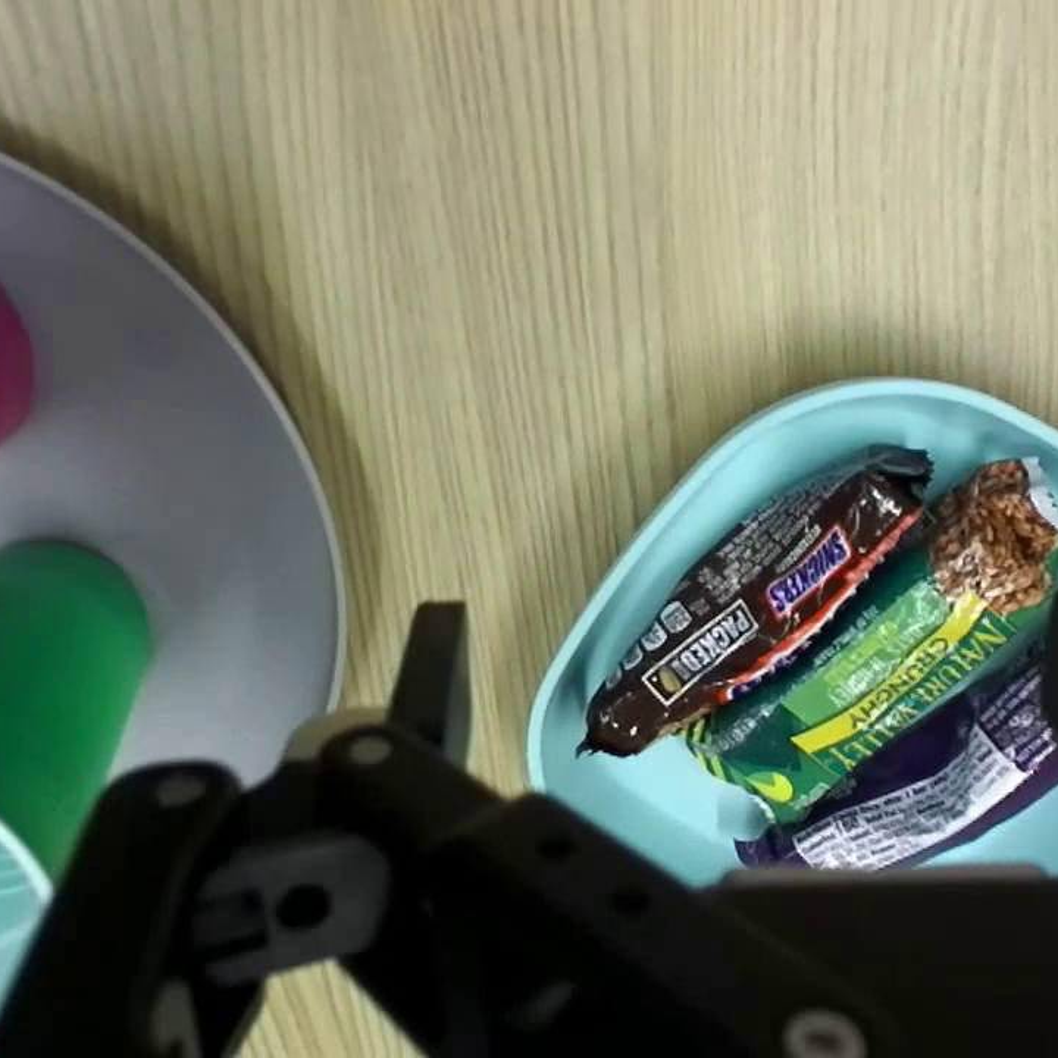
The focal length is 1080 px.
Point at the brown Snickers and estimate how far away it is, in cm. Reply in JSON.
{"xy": [760, 604], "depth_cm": 30.1}
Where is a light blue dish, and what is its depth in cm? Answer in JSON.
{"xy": [589, 648], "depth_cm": 32.3}
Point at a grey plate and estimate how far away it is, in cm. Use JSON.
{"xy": [222, 485], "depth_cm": 30.5}
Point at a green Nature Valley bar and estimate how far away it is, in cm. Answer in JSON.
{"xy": [886, 669], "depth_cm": 30.2}
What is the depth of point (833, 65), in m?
0.26
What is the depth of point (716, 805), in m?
0.35
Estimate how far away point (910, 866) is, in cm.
33.0
